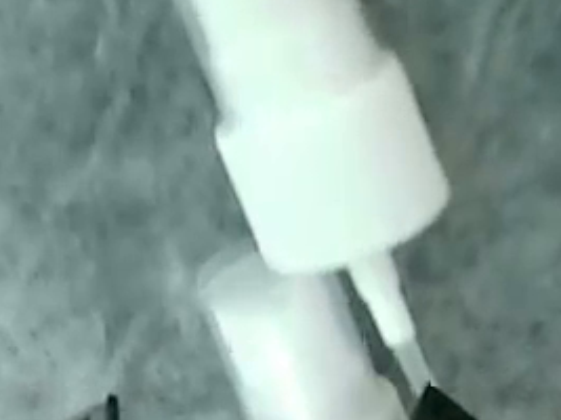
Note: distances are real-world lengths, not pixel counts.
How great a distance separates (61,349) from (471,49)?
0.067m

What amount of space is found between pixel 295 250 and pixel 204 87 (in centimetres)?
2.5

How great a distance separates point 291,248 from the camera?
0.355 ft

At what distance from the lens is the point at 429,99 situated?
12.3 centimetres

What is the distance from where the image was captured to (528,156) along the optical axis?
0.127m

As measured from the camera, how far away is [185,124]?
120mm

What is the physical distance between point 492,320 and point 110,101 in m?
0.062

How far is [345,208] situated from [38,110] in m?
0.040

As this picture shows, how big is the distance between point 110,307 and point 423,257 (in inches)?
1.72

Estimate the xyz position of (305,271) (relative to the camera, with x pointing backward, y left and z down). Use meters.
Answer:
(-0.110, -0.003, 0.007)

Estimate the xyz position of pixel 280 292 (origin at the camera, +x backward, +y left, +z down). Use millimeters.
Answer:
(-115, 0, 10)

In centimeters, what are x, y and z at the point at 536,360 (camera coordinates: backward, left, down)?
(-13.9, -3.7, 2.2)

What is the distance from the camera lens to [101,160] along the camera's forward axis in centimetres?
12.0

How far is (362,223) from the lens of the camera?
0.106 meters

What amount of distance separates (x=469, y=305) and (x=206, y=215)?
0.040m

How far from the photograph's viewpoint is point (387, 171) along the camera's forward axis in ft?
0.347

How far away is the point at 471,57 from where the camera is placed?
0.121m

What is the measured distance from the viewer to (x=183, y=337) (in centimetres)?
13.2
